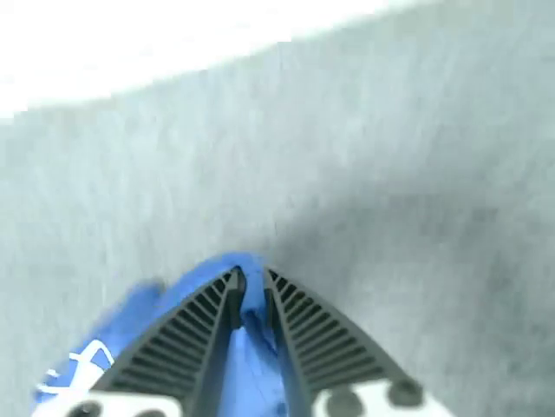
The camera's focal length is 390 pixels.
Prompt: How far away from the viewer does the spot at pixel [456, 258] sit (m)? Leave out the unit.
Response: 0.297

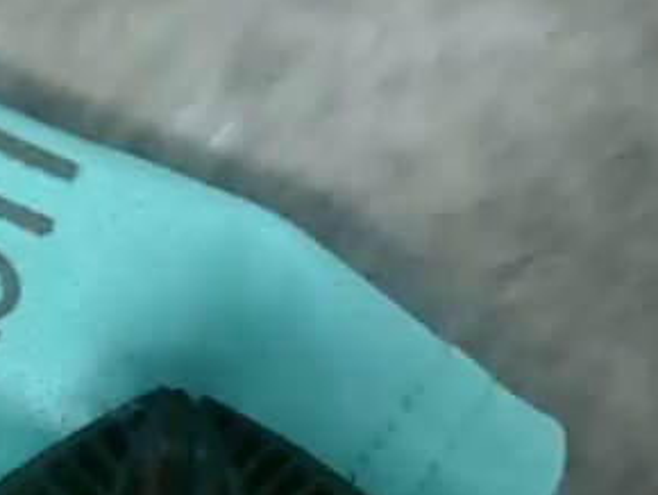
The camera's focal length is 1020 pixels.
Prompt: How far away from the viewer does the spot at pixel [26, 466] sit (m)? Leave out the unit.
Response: 0.103

